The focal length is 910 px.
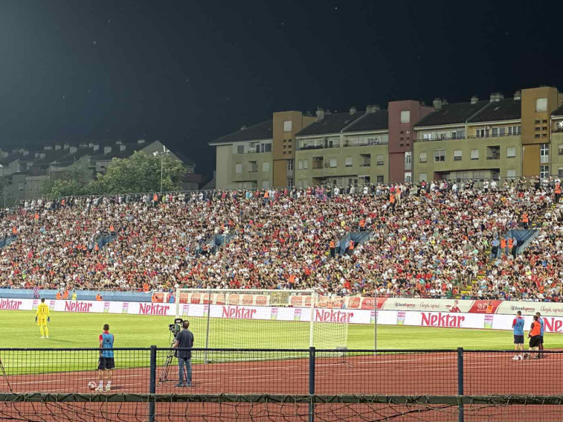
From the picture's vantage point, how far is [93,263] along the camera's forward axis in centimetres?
7333

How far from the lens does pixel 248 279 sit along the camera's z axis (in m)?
61.9

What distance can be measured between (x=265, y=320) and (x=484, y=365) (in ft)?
42.8

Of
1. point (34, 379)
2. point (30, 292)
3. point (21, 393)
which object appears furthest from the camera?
point (30, 292)

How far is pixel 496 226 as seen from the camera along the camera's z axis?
56.6 meters

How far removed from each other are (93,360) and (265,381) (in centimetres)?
1193

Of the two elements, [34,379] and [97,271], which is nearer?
[34,379]

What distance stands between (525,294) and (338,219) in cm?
2089

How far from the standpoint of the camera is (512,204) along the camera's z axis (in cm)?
5828

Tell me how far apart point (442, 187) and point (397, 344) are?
29531 mm

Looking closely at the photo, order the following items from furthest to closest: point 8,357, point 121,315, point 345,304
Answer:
point 121,315 → point 345,304 → point 8,357

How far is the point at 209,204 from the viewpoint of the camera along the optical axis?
77.3m

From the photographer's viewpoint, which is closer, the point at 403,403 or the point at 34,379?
the point at 403,403

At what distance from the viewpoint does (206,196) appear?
7887 centimetres

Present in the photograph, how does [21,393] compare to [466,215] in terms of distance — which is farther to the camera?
[466,215]

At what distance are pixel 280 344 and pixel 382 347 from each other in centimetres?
415

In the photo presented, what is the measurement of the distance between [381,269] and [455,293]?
6.91m

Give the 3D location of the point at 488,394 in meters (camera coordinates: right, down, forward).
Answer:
(2.98, 2.64, 13.00)

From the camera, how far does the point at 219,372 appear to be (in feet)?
80.5

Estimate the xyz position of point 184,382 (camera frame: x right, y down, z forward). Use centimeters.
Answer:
(-235, 414, 2187)

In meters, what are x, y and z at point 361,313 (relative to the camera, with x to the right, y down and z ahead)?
(4.31, 5.56, 49.04)

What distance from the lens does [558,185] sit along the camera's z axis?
5766 centimetres

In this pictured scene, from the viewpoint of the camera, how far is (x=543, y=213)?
2234 inches
